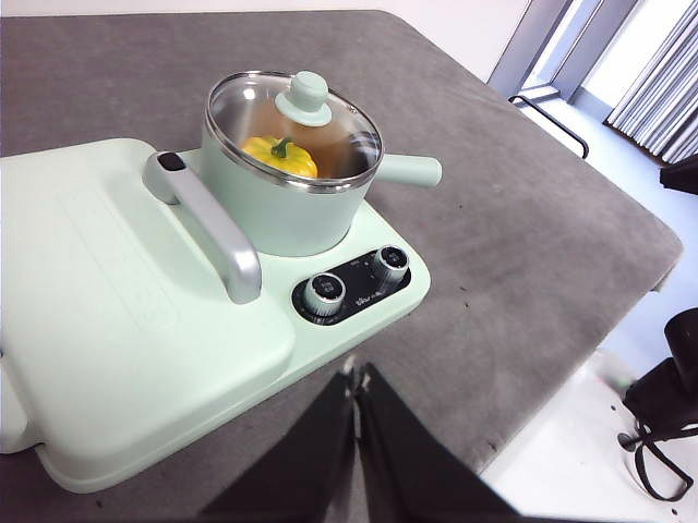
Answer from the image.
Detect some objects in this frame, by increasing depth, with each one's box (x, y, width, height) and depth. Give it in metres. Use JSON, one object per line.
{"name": "light green electric cooker", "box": [0, 73, 441, 419], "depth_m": 0.338}
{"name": "yellow bell pepper", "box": [242, 136, 75, 42], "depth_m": 0.446}
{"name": "light green cooking pot", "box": [200, 71, 241, 185], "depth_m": 0.449}
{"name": "glass pot lid", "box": [205, 71, 178, 122], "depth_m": 0.458}

